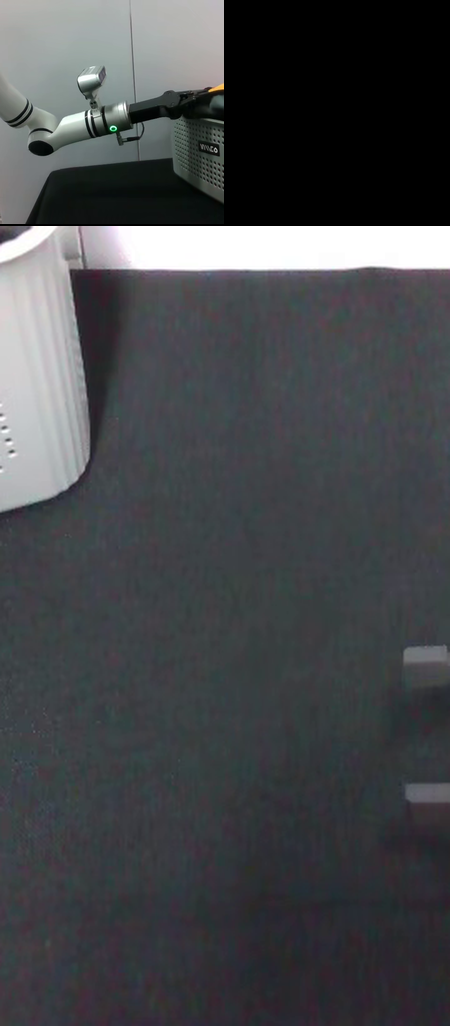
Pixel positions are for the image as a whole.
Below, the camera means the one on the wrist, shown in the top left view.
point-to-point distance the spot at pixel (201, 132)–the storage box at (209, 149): 3.5 centimetres
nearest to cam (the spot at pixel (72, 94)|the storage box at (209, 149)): the storage box at (209, 149)
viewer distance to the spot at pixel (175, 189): 63.0 centimetres
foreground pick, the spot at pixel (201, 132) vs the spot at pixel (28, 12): the spot at pixel (201, 132)
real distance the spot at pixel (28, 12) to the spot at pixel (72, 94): 23.1 centimetres
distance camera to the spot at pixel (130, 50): 74.6 centimetres
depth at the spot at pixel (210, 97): 50.5 centimetres
